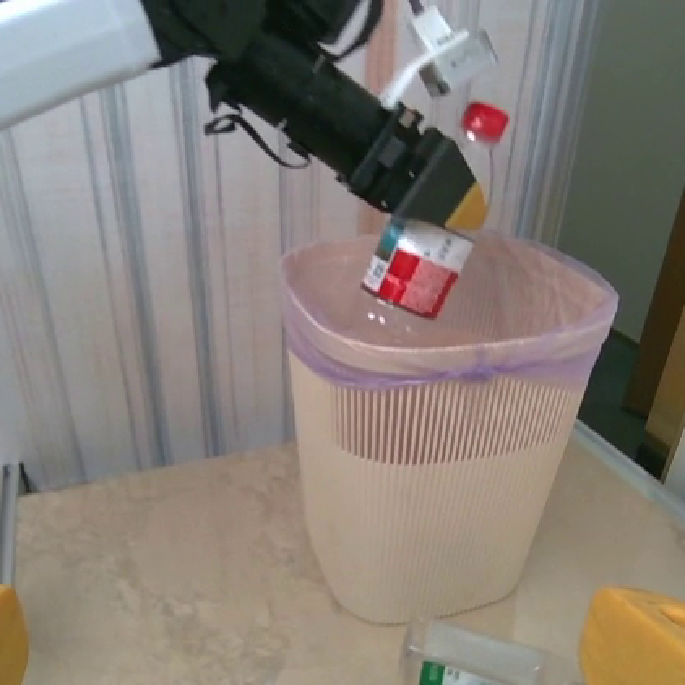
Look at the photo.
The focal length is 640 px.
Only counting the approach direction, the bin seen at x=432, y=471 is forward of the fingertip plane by 34 centimeters.
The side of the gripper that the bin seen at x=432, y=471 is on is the right.
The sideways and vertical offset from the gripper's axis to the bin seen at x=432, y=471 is 10 centimeters right and 21 centimeters down.
